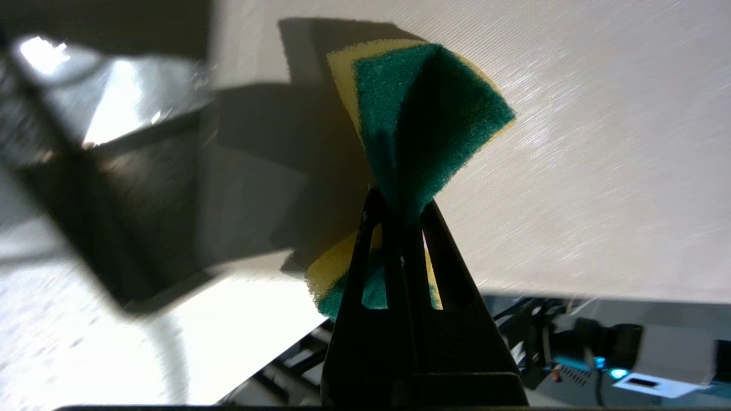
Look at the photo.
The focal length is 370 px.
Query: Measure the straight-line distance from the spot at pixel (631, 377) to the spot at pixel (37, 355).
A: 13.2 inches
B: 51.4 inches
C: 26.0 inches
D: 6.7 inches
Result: C
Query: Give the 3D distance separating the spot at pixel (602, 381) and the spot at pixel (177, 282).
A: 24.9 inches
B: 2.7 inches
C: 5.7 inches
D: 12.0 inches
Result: A
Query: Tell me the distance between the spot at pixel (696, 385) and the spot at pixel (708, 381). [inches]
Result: 0.6 inches
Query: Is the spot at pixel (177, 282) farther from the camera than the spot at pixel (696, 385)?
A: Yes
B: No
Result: B
